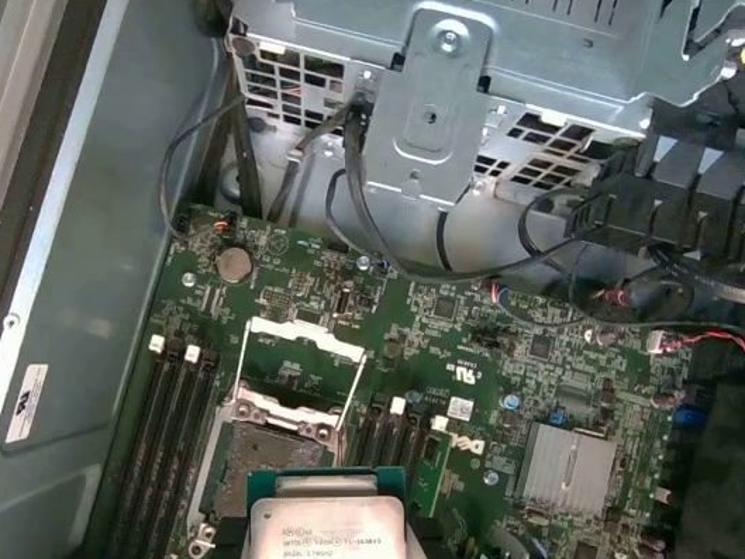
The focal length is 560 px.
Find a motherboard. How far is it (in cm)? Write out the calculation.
Position in the image: (292, 355)
Edge pixels: (129, 389), (651, 512)
Size in pixels = √((651 − 129)² + (512 − 389)²) = 536 px
Actual size ≈ 30.1 cm
Depth = focal length × actual size / size in pixels = 560 × 30.1 / 536 = 31.4 cm
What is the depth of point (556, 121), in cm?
25.2
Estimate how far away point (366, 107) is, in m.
0.270
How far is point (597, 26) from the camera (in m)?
0.245
